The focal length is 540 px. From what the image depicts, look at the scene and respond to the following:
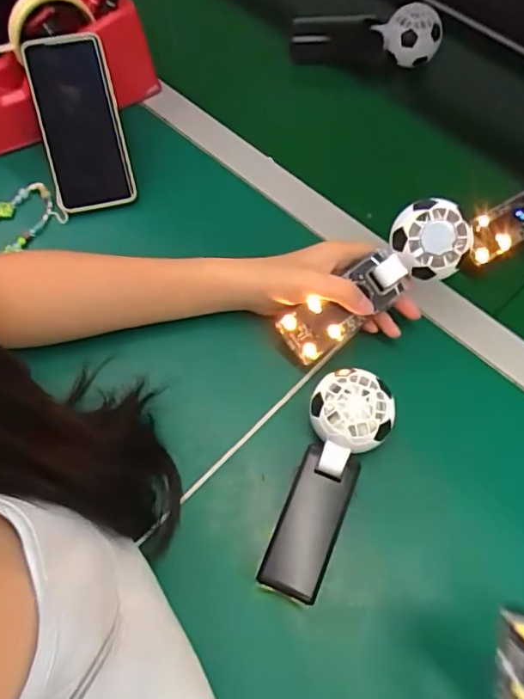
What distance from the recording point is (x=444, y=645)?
1.223 feet

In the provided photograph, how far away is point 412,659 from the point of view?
0.37 m

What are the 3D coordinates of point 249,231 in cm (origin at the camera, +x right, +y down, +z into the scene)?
(-1.3, -12.0, 55.7)

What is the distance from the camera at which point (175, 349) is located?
1.613 ft

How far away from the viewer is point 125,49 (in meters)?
0.58

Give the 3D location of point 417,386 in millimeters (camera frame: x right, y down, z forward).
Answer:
(131, 31, 456)

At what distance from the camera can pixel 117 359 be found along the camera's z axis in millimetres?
488

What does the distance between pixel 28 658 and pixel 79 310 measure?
31.7 cm

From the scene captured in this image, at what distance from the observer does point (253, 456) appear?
0.44 metres

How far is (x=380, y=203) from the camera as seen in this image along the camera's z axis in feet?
2.88

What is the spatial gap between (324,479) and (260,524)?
6.3 cm

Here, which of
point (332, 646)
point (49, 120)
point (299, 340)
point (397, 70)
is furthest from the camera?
point (397, 70)

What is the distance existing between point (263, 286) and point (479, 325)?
0.661 feet

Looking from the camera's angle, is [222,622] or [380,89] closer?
[222,622]

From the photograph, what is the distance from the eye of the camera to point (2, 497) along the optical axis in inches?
9.32

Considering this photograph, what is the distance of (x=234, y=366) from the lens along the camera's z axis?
1.611 ft

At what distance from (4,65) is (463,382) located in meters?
0.55

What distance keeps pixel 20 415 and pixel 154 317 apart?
9.47 inches

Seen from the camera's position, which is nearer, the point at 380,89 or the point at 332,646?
the point at 332,646

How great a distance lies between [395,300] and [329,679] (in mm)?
285

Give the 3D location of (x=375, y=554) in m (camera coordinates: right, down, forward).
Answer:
(0.086, 0.154, 0.406)

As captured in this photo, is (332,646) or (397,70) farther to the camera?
(397,70)

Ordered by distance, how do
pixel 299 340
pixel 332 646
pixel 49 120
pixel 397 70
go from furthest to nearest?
pixel 397 70
pixel 49 120
pixel 299 340
pixel 332 646
